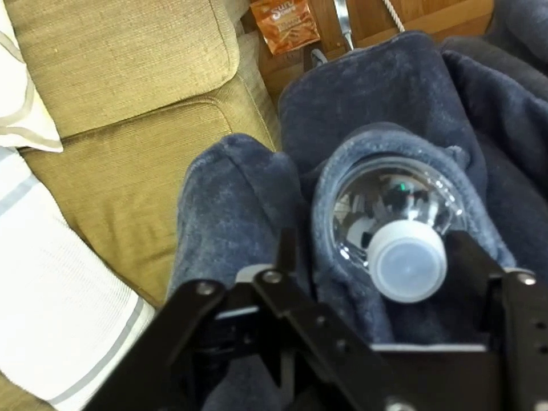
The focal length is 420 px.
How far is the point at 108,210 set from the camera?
34.94 inches

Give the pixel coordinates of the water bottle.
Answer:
(403,229)

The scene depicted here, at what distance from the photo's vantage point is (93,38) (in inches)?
26.73

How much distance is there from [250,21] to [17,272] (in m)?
0.77

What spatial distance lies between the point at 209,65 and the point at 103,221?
16.44 inches

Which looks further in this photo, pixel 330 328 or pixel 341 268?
pixel 341 268

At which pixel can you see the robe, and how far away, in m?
[529, 177], 0.319 m

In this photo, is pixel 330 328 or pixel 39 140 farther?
pixel 39 140

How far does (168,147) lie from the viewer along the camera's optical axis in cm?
79.4

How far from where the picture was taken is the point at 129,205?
87.7 centimetres

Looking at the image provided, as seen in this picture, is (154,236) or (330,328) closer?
(330,328)

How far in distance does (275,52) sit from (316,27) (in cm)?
12.2

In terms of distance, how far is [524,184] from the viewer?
302 millimetres

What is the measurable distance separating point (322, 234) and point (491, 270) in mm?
74

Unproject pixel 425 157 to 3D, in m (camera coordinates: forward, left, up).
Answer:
(0.174, -0.064, 0.020)

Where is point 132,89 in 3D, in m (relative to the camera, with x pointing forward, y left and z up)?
(0.724, 0.239, 0.196)

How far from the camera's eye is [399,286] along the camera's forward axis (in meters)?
0.15

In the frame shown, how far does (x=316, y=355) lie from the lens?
0.09m

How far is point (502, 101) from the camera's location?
37.1 centimetres
